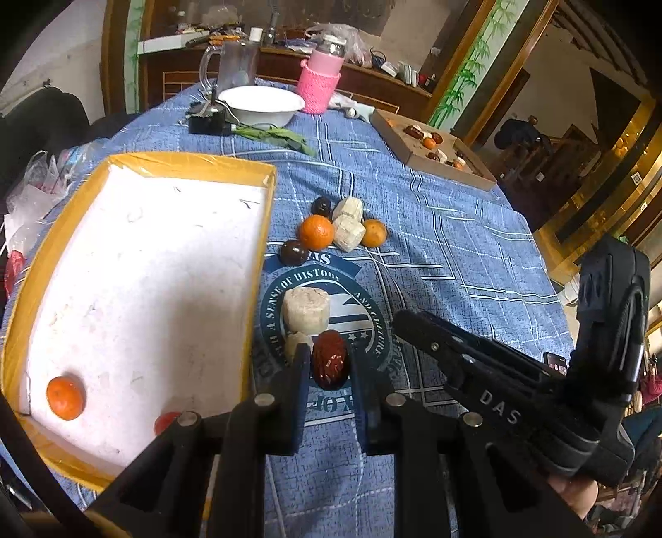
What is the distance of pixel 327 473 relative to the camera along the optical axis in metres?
0.15

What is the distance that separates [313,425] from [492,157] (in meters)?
4.16

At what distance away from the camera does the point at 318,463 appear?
0.508ft

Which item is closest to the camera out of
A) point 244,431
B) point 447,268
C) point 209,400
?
point 244,431

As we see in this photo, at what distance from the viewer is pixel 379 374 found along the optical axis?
3.75 inches

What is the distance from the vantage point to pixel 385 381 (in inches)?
3.58

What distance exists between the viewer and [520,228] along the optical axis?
45.1cm

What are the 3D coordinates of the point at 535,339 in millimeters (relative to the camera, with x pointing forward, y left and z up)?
(300, -330, -87)

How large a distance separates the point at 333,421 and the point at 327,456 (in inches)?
1.15

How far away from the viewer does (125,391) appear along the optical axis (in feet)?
0.45

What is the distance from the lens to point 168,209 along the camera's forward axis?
0.758 ft

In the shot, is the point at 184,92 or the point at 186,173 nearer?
the point at 186,173

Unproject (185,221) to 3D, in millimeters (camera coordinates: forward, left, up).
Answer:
(230, 149, 66)

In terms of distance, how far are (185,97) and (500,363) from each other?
64.2cm

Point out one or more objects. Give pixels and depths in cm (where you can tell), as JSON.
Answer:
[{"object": "white bowl", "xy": [260, 105]}, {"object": "pink knitted jar", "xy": [320, 78], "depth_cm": 37.6}, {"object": "red fruit", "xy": [165, 421]}, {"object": "yellow tray", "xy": [257, 257]}, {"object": "red date", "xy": [328, 364], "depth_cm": 11.2}, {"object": "glass mug", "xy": [235, 66]}]

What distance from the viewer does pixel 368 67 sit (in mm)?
671

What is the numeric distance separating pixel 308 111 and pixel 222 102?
215 millimetres

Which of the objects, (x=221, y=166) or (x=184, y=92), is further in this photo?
(x=184, y=92)
